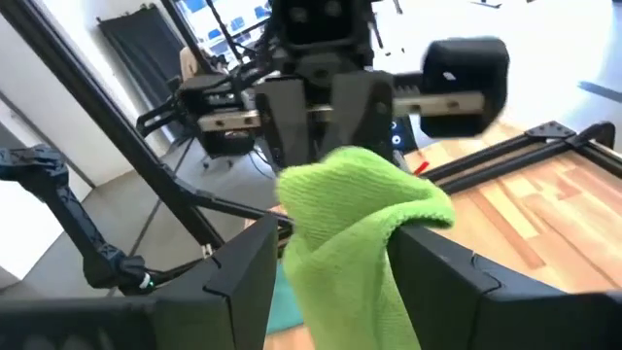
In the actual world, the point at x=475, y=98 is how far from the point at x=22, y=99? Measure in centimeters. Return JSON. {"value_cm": 493.3}
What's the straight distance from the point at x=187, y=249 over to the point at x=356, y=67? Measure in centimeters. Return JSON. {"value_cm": 244.8}
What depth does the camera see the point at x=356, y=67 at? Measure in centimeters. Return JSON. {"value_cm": 18.0}
